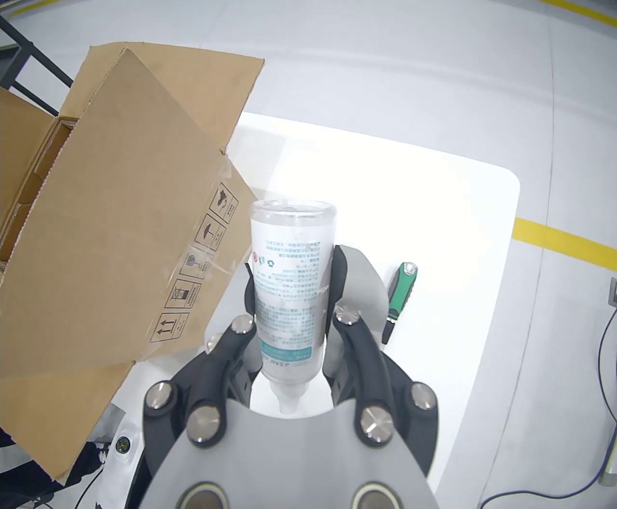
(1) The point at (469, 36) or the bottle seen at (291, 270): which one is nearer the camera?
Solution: The bottle seen at (291, 270)
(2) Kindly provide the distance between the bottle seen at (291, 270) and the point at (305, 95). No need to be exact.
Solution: About 1.38 m
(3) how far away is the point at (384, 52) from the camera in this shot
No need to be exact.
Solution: About 1.19 m
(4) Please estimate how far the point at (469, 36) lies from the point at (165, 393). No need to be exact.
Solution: About 1.89 m
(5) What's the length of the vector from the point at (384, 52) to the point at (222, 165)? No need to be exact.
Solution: About 1.47 m
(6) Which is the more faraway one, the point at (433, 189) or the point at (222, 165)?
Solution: The point at (433, 189)
